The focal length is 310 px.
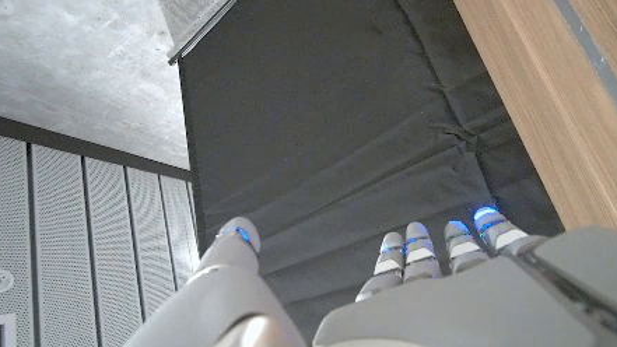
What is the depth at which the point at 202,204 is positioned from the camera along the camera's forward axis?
98.4 centimetres

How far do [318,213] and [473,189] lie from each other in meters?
0.35

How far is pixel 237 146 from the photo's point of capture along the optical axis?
0.96m

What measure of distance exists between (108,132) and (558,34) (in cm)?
175.5

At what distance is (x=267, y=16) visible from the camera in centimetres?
100.7

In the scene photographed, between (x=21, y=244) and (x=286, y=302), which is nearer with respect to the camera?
(x=286, y=302)

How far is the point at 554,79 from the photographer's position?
310 millimetres

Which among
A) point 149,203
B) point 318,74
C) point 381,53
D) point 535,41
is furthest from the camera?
point 149,203

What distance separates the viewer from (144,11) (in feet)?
3.71

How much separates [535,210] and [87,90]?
156.6cm

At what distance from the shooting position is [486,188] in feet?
1.83

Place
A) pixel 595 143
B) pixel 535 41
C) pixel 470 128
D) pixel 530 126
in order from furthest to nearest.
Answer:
pixel 470 128 > pixel 530 126 > pixel 535 41 > pixel 595 143

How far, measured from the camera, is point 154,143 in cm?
174.6

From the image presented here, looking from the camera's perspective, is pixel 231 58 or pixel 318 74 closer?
pixel 318 74

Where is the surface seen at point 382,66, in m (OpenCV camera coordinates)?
(0.176, -0.226, 0.731)

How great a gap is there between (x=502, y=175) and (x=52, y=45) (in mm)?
1419

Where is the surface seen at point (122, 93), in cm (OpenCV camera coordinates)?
(-77.4, -30.3, 140.4)

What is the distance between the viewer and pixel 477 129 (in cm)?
58.5

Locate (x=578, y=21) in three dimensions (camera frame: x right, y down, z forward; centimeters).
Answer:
(21.9, -11.3, 24.4)

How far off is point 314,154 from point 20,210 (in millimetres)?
1197

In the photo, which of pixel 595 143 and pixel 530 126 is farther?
pixel 530 126

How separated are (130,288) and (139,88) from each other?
815 millimetres

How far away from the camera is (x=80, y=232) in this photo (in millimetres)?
1387
